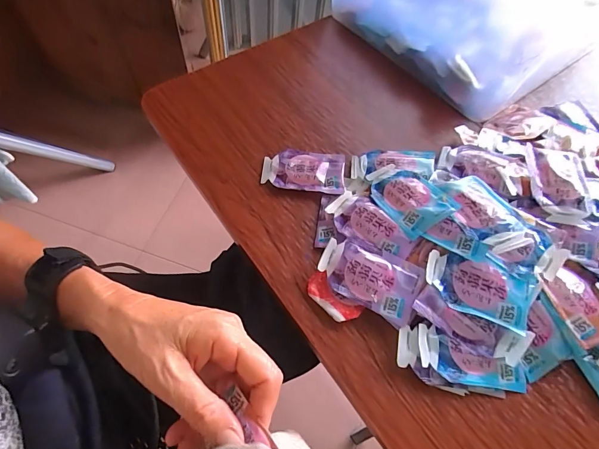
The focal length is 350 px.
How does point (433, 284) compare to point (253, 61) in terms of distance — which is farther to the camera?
point (253, 61)

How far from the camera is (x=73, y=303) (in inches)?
9.11

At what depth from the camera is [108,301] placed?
8.71 inches

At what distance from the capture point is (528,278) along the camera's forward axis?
28.0 centimetres

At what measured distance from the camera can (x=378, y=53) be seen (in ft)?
1.435

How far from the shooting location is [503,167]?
0.331m

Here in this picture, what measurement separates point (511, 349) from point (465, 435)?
68mm

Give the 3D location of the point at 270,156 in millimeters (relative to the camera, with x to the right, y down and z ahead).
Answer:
(-29, -68, 349)

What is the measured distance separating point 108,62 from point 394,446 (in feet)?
3.400

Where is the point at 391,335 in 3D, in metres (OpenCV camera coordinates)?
(0.069, 0.085, 0.275)

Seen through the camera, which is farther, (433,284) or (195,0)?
(195,0)

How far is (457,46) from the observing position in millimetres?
388

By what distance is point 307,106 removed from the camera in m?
0.388

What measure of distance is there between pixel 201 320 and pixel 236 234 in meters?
0.105

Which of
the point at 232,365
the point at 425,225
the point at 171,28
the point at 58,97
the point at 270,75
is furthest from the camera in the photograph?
the point at 58,97

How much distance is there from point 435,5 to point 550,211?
9.35 inches

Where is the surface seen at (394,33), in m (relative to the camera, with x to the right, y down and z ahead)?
(0.108, -0.220, 0.415)

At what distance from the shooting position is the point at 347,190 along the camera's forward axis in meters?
0.334

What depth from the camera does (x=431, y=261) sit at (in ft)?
0.928

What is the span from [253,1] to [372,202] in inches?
22.67

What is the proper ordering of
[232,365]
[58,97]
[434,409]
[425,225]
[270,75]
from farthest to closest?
[58,97] > [270,75] > [425,225] > [434,409] > [232,365]

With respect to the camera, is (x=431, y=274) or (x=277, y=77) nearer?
(x=431, y=274)

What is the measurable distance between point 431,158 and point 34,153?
76.2 cm
